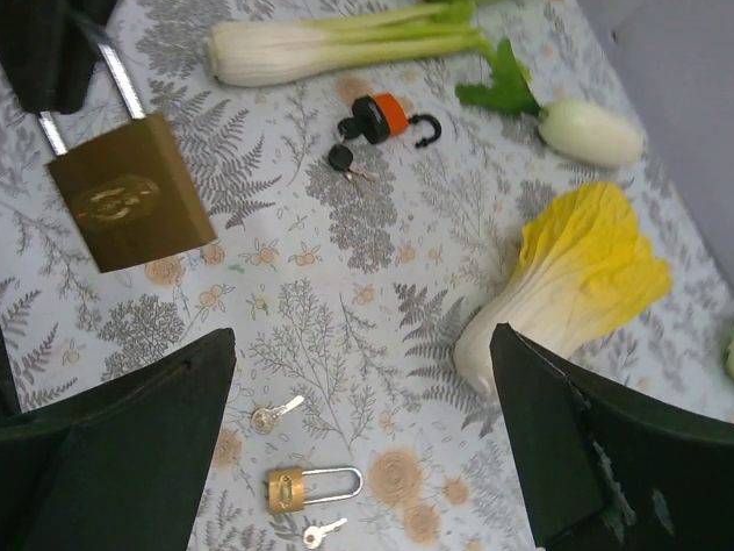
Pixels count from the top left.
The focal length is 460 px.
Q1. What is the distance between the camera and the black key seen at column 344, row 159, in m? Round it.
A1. Depth: 0.43m.

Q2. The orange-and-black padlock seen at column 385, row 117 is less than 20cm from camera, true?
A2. no

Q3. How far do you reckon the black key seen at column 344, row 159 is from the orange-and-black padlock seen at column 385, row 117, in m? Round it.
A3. They're about 0.06m apart.

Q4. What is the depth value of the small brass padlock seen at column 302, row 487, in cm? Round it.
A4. Looks like 34cm.

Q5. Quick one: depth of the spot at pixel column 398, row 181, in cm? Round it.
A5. Around 45cm.

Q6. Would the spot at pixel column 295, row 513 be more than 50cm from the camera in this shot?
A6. no

